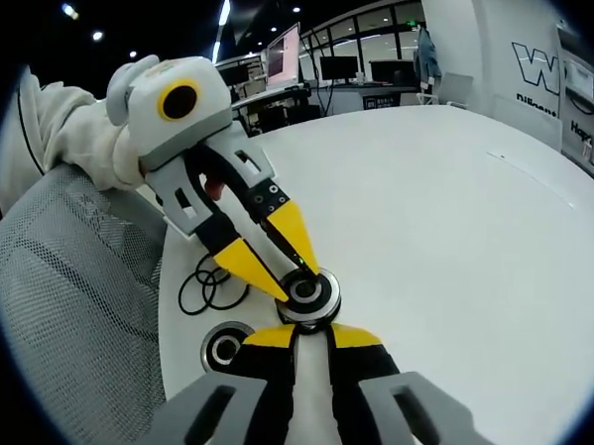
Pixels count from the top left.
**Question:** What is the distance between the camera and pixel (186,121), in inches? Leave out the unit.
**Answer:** 4.4

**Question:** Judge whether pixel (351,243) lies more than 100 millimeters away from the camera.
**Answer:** Yes

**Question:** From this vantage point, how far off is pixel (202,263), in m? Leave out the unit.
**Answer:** 0.191

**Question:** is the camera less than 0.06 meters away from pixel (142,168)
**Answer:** No

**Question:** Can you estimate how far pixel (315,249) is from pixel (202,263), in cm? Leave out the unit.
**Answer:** 11.2

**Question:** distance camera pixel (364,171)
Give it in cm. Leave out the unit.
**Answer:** 26.9

